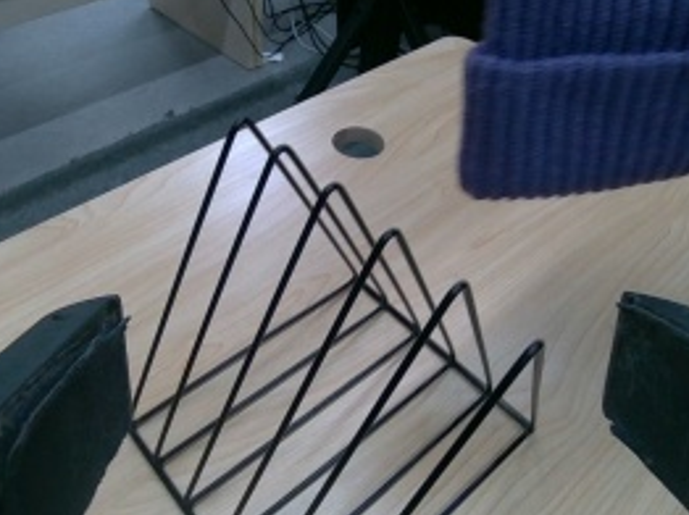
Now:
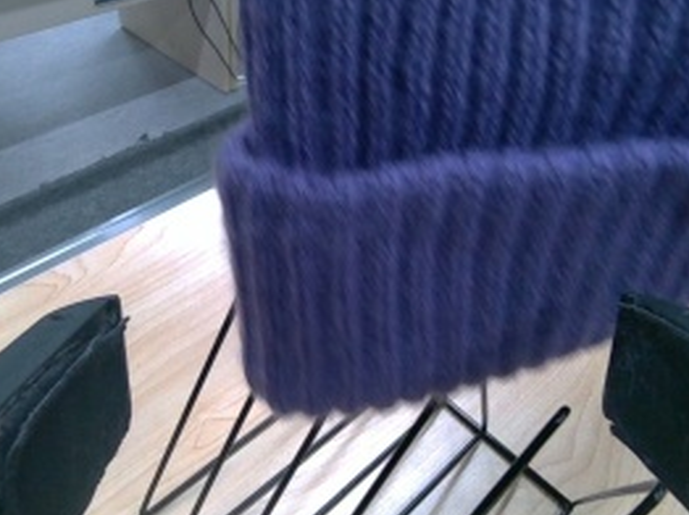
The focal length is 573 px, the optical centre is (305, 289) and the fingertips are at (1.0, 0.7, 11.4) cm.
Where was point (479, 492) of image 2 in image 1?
[448, 415]
